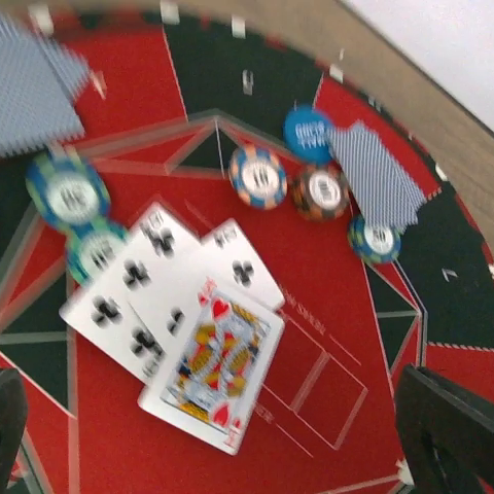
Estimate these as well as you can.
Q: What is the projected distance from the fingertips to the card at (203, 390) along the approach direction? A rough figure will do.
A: About 96 mm
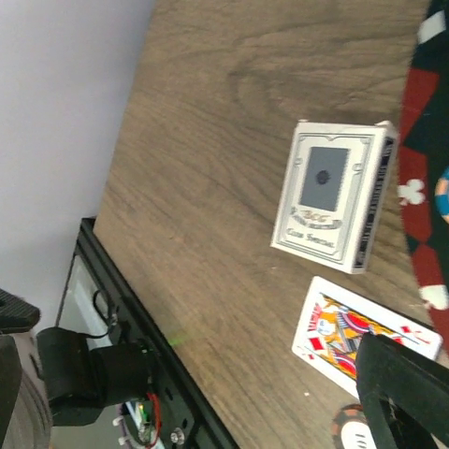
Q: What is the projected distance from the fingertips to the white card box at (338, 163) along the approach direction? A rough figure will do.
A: About 155 mm
